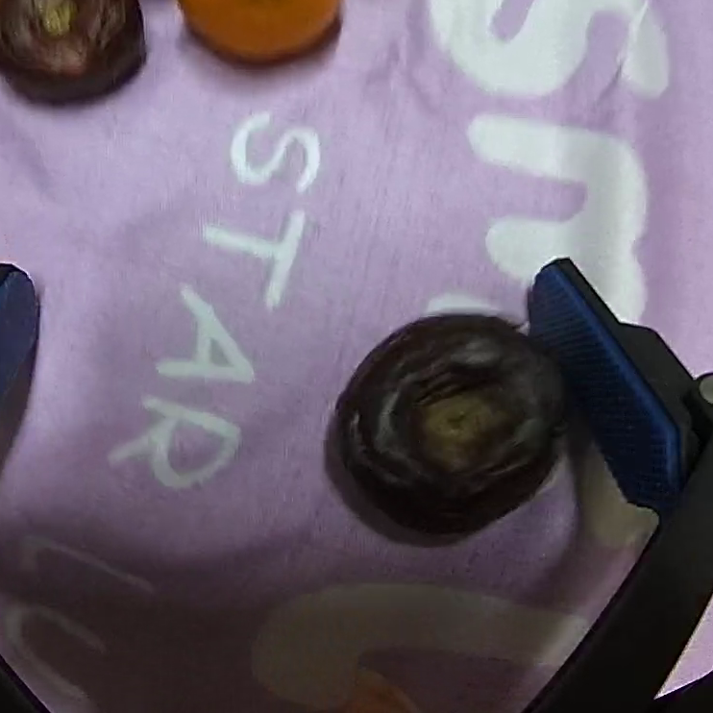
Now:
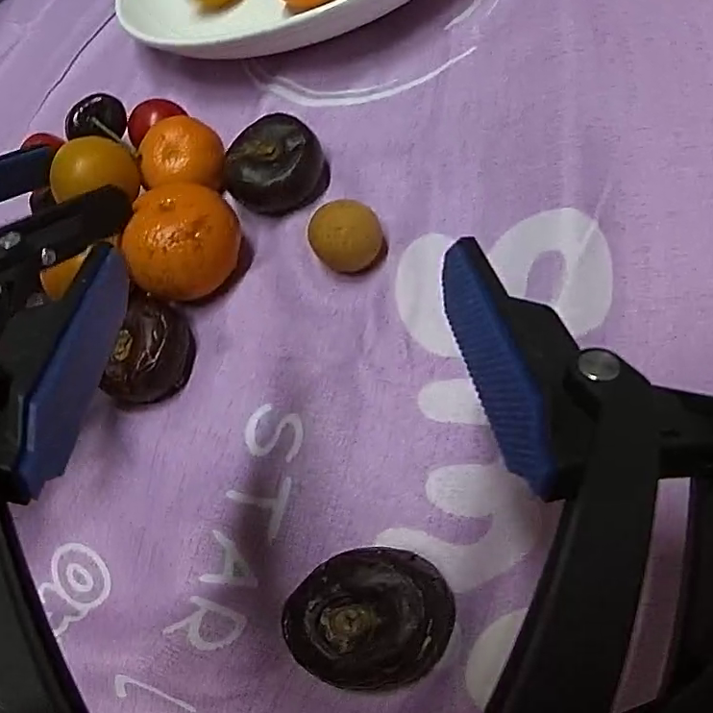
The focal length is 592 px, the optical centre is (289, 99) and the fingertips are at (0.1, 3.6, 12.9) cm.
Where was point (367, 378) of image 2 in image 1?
[404, 96]
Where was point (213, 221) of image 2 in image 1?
out of view
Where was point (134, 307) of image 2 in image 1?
out of view
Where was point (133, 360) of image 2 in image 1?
[72, 39]
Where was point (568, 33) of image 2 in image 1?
out of view
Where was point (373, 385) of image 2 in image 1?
[413, 106]
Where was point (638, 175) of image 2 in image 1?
out of view
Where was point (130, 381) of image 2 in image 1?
[66, 63]
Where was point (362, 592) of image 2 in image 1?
[475, 374]
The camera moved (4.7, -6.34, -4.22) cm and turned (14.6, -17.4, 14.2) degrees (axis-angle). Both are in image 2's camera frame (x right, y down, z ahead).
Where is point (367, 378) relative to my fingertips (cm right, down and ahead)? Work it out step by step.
In image 1: (404, 96)
Lens distortion: large, but it mostly cancels out here
Corrected for the turn = (404, 96) rotated by (-14.6, 17.4, -14.2) degrees = (629, 201)
Parallax in x = 629 − 367 = 262 px
Pixels from centre = 629 − 289 = 340 px
Depth = (focal length × move right − pixels from centre × move ahead) ÷ parallax = (592 × 4.7 − 340 × (-4.22)) ÷ 262 = (2782.4 − (-1434.8)) ÷ 262 = 4217.2 ÷ 262 = 16.1 cm
Right of the camera ≈ 2.3 cm
Down from the camera ≈ 8.3 cm
Offset = (right, down, depth) − fingertips = (2.3, 8.3, 16.1) − (0.1, 3.6, 12.9) = (2.2, 4.7, 3.2) cm
Is that point where the fingertips would close? no
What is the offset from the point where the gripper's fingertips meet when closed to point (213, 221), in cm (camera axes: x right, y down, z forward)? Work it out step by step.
In image 1: out of view, so can't triangulate
Depth ≈ 20.4 cm
Right of the camera = (x − centre x) × depth ÷ focal length = (213 − 289) × 20.4 ÷ 592 = -2.6 cm
Down from the camera = (y − centre y) × depth ÷ focal length = (221 − 99) × 20.4 ÷ 592 = 4.2 cm
Offset = (right, down, depth) − fingertips = (-2.6, 4.2, 20.4) − (0.1, 3.6, 12.9) = (-2.7, 0.6, 7.5) cm
Is that point where the fingertips would close? no
